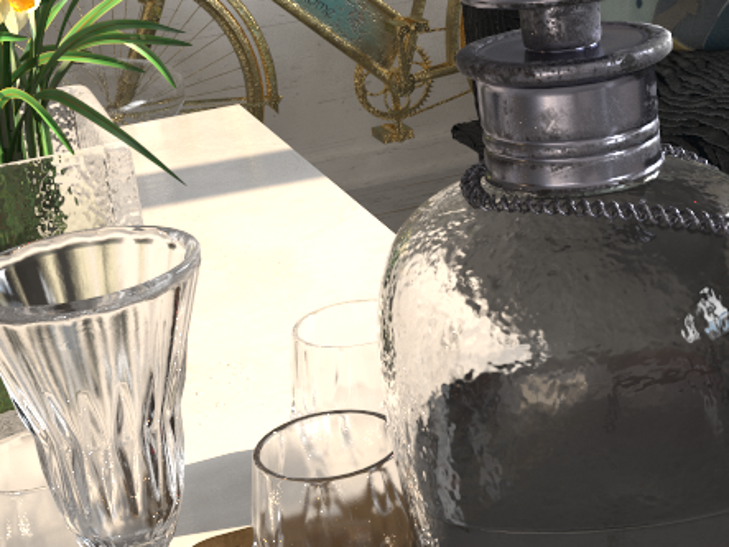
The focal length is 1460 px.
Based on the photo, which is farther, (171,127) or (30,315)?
(171,127)

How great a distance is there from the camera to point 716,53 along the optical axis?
2.12 m

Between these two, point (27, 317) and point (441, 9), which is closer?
point (27, 317)

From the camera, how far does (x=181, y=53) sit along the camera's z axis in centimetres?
300

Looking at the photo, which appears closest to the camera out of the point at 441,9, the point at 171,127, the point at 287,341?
the point at 287,341

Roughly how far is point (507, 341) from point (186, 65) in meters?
2.64

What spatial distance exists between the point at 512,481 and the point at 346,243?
29.7 inches

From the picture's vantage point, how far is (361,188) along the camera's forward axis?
317 cm

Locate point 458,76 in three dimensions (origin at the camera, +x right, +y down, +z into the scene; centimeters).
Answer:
(21, -44, 320)

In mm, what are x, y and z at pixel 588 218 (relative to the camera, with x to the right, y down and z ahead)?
(70, -17, 453)

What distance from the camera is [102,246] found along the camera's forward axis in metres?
0.53

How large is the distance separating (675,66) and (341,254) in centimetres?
110

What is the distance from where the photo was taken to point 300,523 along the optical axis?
641 mm

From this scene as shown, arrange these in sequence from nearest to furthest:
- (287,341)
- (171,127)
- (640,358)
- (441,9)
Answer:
(640,358) < (287,341) < (171,127) < (441,9)

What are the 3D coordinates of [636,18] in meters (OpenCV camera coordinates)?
(0.44, -0.41, 2.32)

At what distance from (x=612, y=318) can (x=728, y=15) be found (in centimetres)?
178

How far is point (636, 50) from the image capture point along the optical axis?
0.45m

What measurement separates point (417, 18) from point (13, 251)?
2.37m

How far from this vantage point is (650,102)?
0.46 m

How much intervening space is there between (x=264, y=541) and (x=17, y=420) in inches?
11.9

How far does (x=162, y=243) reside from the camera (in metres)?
0.52

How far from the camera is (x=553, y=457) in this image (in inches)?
17.5

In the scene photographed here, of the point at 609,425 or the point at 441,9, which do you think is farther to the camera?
the point at 441,9
